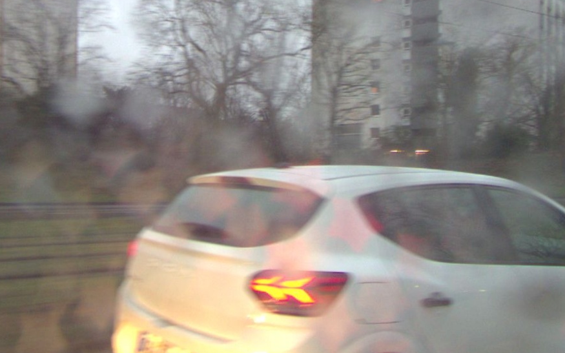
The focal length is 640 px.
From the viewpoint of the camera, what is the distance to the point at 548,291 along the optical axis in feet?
12.8

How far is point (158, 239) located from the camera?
245cm

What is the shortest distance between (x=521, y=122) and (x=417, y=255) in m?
49.1

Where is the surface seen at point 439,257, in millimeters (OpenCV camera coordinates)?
(760, 386, 3366)

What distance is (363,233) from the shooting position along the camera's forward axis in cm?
325

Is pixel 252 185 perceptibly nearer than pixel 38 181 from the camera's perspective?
Yes

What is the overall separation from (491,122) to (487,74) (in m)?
7.46

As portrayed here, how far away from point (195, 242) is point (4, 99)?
28175 millimetres

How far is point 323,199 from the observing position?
9.70ft

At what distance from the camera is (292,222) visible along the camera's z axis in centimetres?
277

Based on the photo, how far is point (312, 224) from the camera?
9.43 feet

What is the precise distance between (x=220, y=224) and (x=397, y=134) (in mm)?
42775

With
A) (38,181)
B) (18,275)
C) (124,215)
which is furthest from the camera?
(38,181)

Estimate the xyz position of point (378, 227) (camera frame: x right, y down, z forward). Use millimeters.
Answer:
(451, 237, 3240)

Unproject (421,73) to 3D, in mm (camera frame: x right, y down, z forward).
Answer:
(9637, -7012, 47602)

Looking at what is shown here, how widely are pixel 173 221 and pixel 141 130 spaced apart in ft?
95.4

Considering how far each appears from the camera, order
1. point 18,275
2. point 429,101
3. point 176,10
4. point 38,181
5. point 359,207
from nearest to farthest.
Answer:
point 359,207, point 176,10, point 18,275, point 38,181, point 429,101

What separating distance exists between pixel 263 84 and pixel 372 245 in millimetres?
31476

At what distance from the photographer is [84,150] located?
1123 inches

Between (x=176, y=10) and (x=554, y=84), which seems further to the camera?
(x=554, y=84)

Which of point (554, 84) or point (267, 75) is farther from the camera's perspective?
point (554, 84)

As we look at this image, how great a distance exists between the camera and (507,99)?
5430 centimetres

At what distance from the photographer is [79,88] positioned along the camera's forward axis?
3178cm
